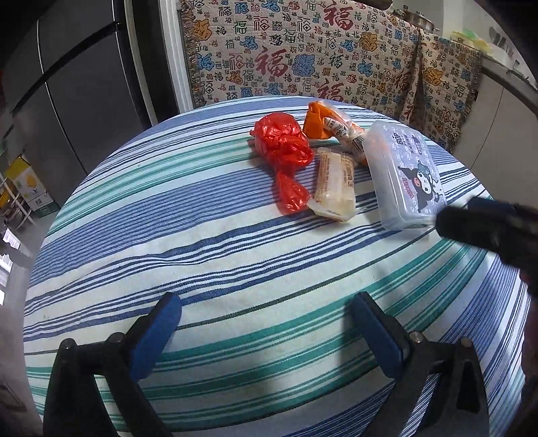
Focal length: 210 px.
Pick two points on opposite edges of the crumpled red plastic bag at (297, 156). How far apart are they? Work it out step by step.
Actual span: about 3.9 cm
Opposite edges: (271, 167), (313, 150)
Span in pixels = sqrt((313 - 271)^2 + (167 - 150)^2) = 45 px
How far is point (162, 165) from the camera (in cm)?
19.9
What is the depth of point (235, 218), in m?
0.151
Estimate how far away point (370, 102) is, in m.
0.705
